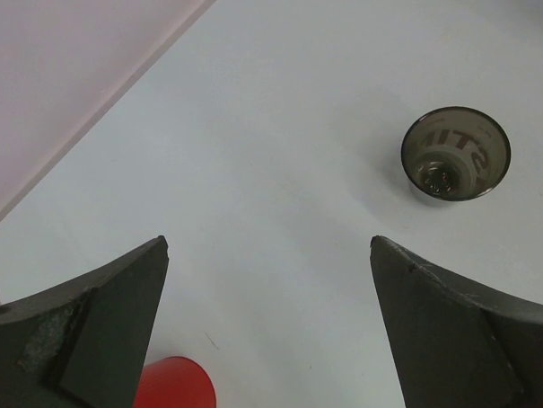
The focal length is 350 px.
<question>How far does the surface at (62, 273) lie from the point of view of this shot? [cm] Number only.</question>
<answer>51.4</answer>
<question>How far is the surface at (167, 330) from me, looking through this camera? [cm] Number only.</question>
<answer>44.8</answer>
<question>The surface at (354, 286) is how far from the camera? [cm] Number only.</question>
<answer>39.7</answer>
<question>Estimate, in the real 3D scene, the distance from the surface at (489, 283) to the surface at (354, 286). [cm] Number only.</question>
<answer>13.8</answer>
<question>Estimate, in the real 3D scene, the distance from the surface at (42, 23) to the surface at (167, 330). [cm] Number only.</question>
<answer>42.2</answer>
